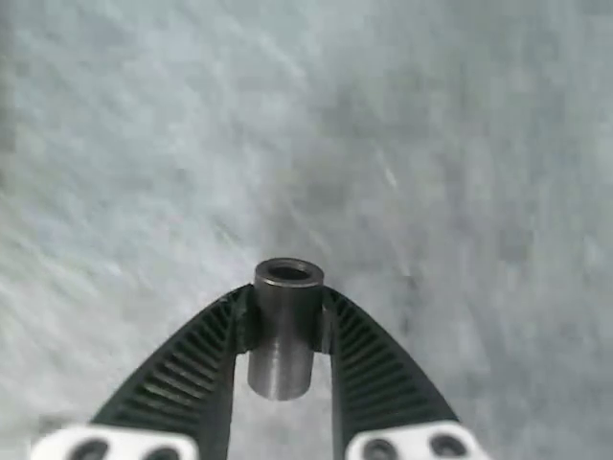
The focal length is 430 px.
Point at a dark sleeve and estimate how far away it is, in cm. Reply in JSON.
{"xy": [283, 359], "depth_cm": 11.8}
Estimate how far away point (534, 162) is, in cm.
13.1
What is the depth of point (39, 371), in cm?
15.0
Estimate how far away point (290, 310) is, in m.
0.113
